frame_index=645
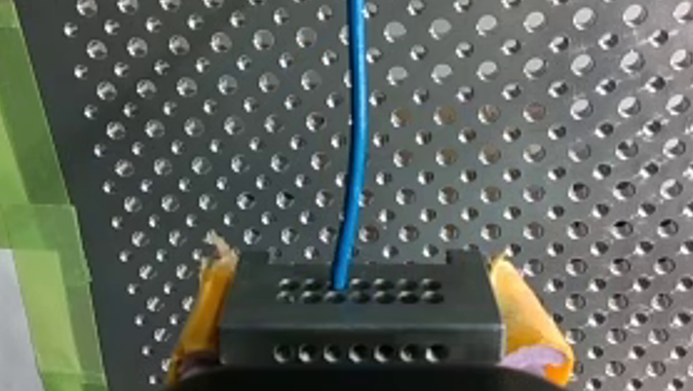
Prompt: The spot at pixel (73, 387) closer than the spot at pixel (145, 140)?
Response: No.

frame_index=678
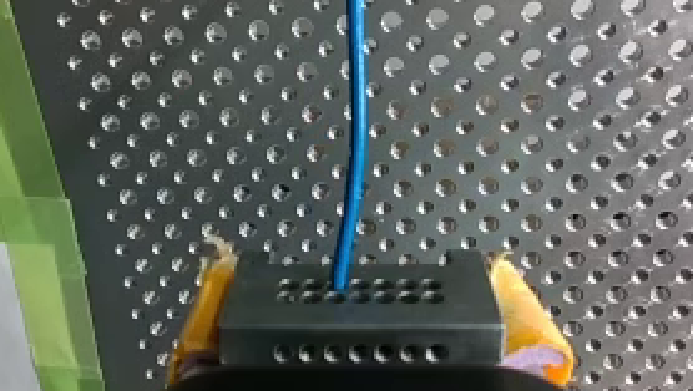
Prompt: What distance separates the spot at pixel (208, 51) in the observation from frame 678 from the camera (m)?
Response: About 0.342 m.

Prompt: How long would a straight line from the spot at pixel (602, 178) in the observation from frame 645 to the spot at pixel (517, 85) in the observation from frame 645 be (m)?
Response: About 0.059 m.

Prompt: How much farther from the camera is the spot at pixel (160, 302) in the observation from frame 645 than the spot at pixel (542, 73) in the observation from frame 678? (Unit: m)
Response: 0.085 m.

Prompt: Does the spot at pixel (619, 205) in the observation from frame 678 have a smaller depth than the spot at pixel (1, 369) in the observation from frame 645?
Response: Yes.

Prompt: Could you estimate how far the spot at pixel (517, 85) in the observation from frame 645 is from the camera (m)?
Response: About 0.335 m.

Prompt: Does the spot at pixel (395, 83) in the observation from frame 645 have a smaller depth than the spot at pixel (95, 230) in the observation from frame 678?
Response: Yes.

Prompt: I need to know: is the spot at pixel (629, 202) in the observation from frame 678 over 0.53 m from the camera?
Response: No.

